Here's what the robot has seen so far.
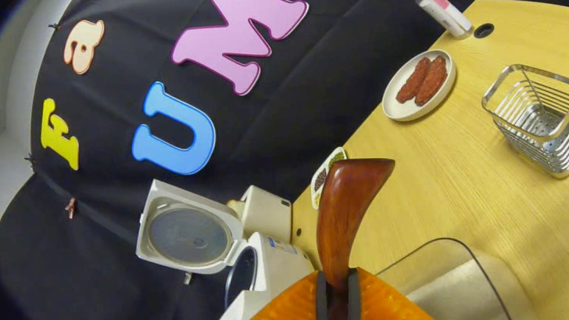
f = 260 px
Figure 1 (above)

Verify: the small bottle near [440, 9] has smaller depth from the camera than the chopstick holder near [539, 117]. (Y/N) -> N
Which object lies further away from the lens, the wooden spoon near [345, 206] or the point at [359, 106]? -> The point at [359, 106]
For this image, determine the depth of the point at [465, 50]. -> 36.5 centimeters
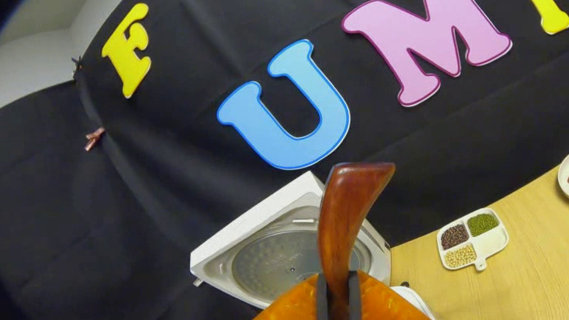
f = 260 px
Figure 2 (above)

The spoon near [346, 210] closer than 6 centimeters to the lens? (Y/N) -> N
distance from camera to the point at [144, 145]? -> 71.1 centimeters
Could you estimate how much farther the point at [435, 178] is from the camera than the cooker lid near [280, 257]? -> 27.6 centimeters
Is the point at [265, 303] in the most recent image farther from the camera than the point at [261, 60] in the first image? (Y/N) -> N
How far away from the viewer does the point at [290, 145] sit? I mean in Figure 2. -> 66.4 centimeters
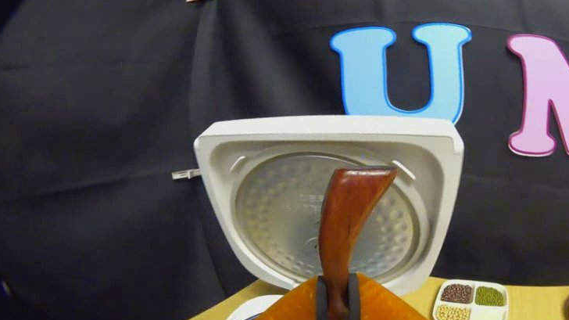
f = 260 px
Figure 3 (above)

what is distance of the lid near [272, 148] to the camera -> 20.1 centimeters
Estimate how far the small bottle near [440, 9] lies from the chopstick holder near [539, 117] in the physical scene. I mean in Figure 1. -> 34.3 centimeters
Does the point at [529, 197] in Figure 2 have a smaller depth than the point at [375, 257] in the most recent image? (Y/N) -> N
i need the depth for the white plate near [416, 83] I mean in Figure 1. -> 46.6 centimeters
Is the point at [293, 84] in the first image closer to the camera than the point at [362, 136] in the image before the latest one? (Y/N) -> N
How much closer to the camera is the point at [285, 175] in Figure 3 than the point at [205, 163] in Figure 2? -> 49.4 centimeters
